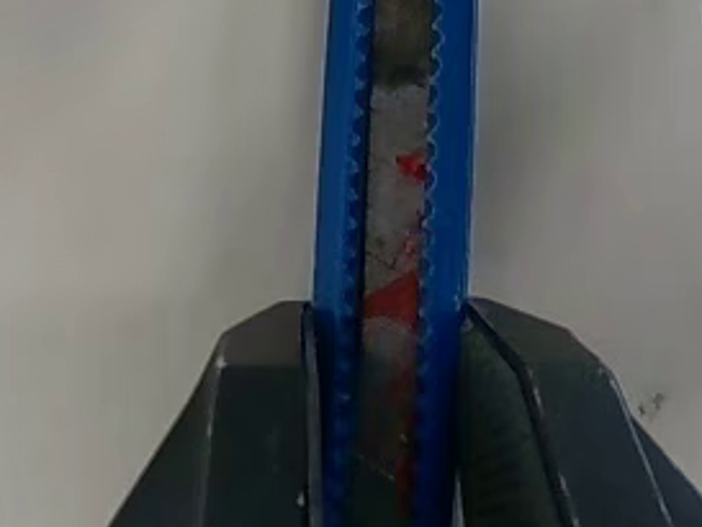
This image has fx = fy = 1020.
Question: Give me the direct distance from the blue cutter at x=397, y=39 to the spot at x=199, y=404. In centimeters, please.
Answer: ~4.5 centimeters

Question: What is the true 3D distance from the spot at x=417, y=11 to the spot at x=675, y=389? In centimeters, please.
Answer: ~4.8 centimeters

Question: Of the two, the spot at x=243, y=86 and the spot at x=199, y=404, which one is farther back?
Answer: The spot at x=243, y=86

Question: Depth reading at the spot at x=554, y=217? In centimeters, please.
Answer: ~11.2 centimeters

